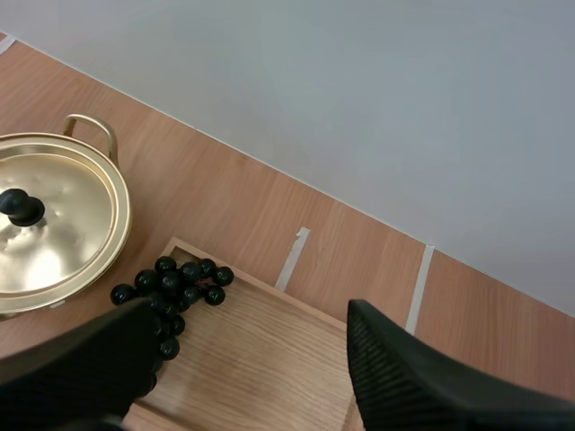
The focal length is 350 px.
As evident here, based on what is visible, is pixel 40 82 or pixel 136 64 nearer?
pixel 136 64

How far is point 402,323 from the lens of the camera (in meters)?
0.418

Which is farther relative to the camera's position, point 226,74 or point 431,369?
point 226,74

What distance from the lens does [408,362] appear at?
0.238ft

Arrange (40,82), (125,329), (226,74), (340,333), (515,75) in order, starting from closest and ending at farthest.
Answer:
1. (125,329)
2. (515,75)
3. (226,74)
4. (340,333)
5. (40,82)

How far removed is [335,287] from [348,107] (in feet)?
0.683

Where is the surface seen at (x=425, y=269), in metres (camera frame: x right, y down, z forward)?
(0.178, 0.066, 0.455)

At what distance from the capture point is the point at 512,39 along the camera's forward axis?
0.226 meters

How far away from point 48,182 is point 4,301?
10.9 centimetres

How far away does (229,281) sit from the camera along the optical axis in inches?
13.86

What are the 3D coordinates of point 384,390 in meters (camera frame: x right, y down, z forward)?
(0.022, 0.041, 0.082)

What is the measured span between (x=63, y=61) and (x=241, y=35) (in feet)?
0.975

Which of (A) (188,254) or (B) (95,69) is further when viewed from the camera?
(B) (95,69)

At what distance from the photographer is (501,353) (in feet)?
1.415

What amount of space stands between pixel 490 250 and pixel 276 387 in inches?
11.87

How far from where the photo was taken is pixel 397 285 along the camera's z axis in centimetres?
43.7

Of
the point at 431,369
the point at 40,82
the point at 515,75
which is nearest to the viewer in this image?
the point at 431,369

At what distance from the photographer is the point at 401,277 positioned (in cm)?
44.2

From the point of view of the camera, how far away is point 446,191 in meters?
0.372

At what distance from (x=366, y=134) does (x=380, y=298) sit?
20.1cm

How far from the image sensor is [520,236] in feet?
1.258

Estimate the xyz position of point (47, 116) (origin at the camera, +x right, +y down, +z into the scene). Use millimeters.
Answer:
(-296, -126, 421)

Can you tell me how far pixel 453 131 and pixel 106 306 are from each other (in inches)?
14.78
